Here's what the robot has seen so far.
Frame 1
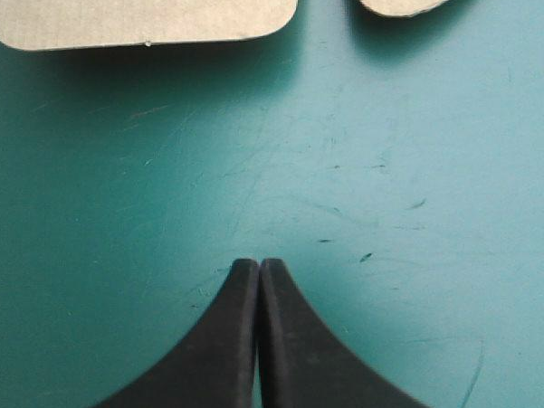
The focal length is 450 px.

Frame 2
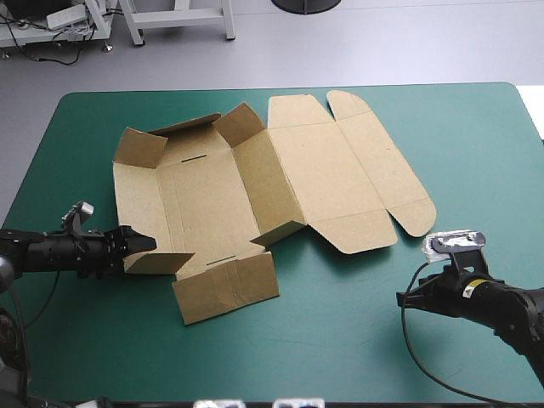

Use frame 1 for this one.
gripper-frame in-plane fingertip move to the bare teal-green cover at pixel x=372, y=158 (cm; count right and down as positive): [5.2, -0.8]
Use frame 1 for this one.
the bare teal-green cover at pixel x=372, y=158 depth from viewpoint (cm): 20.3
